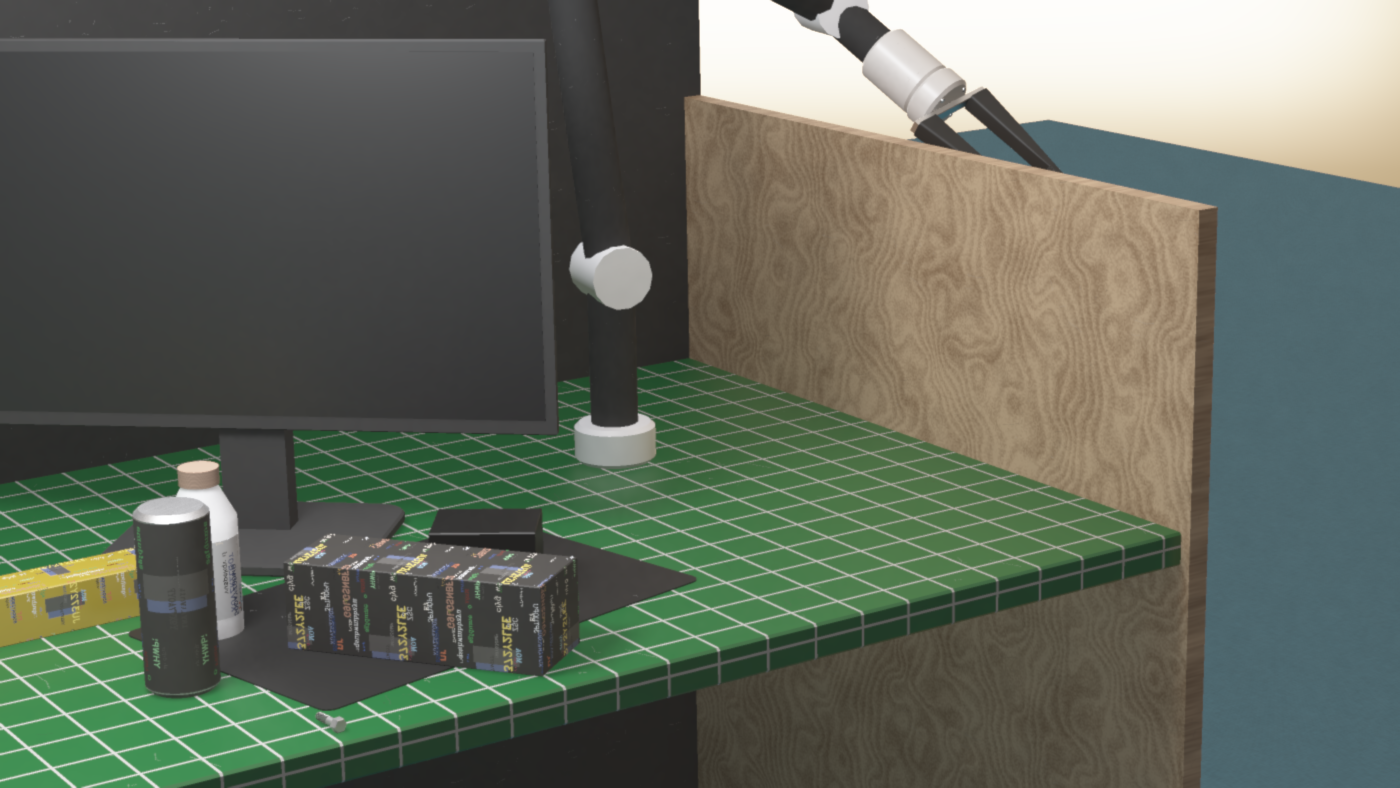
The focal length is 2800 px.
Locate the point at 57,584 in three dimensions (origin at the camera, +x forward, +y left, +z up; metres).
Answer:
(2.092, 0.479, -0.142)

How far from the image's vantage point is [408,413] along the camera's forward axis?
7.375 feet

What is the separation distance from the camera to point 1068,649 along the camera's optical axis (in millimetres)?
2432

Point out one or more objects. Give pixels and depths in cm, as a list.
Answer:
- bolt [332,722]: 189.8 cm
- monitor [277,251]: 222.7 cm

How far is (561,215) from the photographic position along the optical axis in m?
2.748

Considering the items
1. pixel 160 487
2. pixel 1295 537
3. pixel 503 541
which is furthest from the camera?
pixel 1295 537

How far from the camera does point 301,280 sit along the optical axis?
2231 mm

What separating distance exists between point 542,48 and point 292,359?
32.8cm

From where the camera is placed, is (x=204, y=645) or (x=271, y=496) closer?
(x=204, y=645)

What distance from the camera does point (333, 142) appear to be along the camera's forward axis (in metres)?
2.198

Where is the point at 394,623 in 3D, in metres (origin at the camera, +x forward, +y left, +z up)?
(2.020, 0.220, -0.165)

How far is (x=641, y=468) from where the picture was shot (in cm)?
249.1

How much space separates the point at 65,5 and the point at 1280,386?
3375mm

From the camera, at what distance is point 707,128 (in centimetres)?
277.4

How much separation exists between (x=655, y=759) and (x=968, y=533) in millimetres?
761

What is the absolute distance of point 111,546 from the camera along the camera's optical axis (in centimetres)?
226.6

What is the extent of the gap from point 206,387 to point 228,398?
0.020 m

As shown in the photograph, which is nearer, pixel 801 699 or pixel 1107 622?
pixel 1107 622
